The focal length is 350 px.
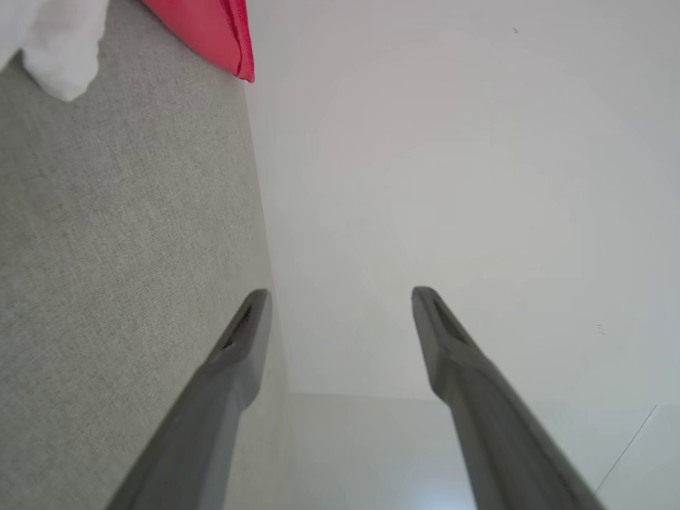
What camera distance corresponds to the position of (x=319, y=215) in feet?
2.040

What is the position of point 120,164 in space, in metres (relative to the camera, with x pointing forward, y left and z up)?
(0.173, 0.109, 0.045)

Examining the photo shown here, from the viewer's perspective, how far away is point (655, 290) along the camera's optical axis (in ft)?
1.878

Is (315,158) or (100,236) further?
(315,158)

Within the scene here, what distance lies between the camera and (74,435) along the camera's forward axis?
15.4cm

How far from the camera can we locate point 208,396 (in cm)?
6.8

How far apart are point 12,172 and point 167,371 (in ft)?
0.447

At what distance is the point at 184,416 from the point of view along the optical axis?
64 millimetres

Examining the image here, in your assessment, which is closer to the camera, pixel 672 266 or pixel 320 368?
pixel 672 266

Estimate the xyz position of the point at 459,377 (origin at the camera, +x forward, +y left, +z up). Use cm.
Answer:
(7.6, -2.6, -2.6)

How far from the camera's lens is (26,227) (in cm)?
12.8

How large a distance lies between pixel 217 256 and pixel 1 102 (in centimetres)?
17.0

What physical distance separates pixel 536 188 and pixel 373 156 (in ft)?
0.824

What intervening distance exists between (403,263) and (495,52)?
0.350 metres

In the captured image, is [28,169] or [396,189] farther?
[396,189]

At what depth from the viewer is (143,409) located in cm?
19.5

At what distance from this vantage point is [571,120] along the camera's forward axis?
18.46 inches

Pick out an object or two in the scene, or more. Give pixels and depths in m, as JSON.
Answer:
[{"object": "white sleeve", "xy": [57, 47], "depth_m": 0.122}, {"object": "garment", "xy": [209, 26], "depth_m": 0.238}]
